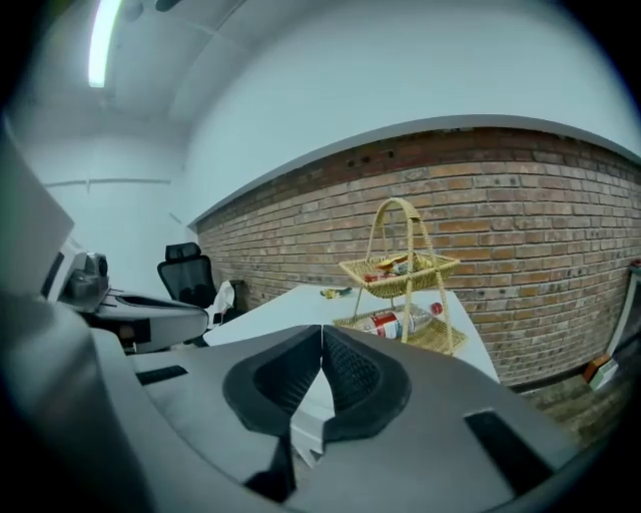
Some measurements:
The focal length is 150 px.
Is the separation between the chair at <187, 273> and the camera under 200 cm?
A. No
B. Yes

B

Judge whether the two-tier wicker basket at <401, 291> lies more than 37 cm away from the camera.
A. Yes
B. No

B

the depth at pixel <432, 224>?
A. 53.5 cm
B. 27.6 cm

A

